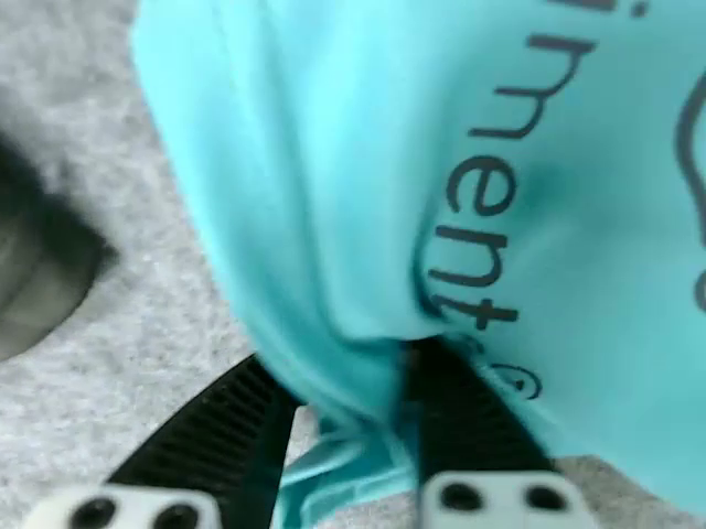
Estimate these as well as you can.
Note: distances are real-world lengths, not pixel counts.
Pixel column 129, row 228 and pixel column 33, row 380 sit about 5.4 cm from each other.
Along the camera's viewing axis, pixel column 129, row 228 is 10.4 cm out.
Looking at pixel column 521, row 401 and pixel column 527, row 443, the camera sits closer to pixel column 527, row 443.
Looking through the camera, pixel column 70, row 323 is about 11.6 cm away.
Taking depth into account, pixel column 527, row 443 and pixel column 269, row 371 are 5.4 cm apart.
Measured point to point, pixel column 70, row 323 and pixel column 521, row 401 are 10.6 cm apart.
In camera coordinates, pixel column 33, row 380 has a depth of 12.6 cm.
